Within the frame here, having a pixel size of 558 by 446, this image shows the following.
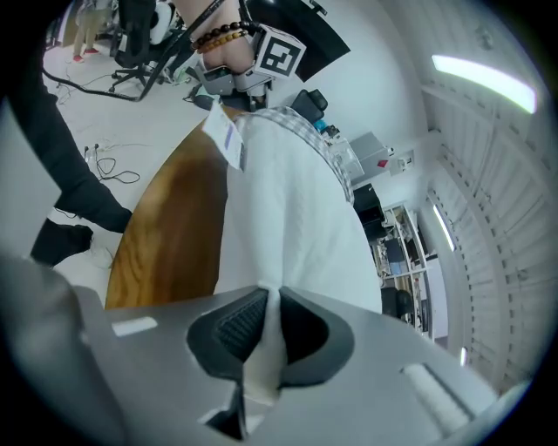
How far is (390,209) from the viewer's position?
301.8cm

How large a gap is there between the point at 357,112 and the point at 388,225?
68.21 inches

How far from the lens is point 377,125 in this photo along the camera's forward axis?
1.547 m

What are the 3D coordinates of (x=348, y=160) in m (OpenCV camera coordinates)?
(0.738, -0.638, 1.290)

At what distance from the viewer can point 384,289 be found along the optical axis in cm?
115.9

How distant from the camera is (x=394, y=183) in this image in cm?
232.9

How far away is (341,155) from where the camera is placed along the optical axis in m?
1.309

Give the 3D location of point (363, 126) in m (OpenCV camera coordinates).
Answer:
(1.278, -1.432, 1.615)

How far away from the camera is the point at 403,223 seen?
3.000 m

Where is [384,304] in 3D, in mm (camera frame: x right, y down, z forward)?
(1066, 867, 1012)

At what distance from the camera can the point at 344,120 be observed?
1.605 metres

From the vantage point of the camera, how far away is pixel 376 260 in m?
2.094

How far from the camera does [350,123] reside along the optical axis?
5.299 ft
